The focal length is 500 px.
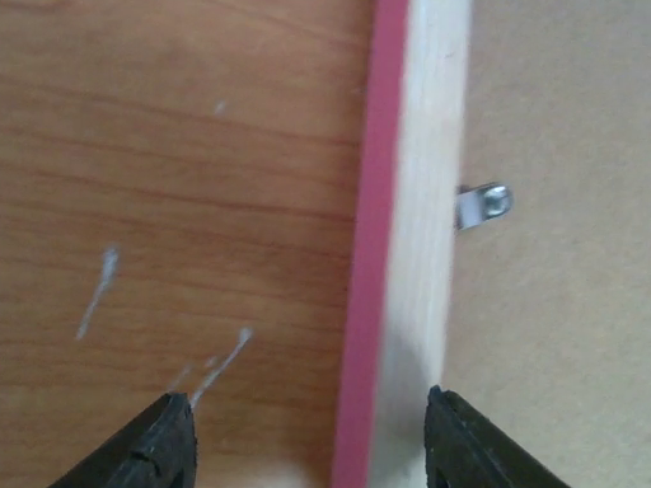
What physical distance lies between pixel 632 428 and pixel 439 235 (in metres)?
0.086

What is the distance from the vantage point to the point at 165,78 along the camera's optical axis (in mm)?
103

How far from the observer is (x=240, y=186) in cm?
10.8

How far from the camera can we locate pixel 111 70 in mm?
100

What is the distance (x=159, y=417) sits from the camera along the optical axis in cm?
7.9

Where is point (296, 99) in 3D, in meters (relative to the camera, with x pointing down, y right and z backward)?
(-0.033, -0.007, -0.112)

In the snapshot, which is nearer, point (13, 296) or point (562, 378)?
point (13, 296)

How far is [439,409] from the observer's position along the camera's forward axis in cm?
8.9

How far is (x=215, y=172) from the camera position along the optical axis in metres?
0.106

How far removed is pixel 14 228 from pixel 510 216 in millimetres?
110

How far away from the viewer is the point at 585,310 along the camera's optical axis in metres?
0.132

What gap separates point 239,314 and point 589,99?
10.8 cm

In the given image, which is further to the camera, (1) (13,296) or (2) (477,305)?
(2) (477,305)

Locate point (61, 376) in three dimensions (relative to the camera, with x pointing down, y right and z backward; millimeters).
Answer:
(26, -53, -96)

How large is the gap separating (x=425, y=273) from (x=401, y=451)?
3.7 cm

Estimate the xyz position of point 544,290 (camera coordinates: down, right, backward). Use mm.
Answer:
(12, 55, -126)

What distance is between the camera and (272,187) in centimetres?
11.0

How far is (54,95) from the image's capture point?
0.097 m

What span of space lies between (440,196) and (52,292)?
0.082 meters

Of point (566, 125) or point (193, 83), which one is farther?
point (566, 125)

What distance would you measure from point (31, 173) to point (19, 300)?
0.082 ft
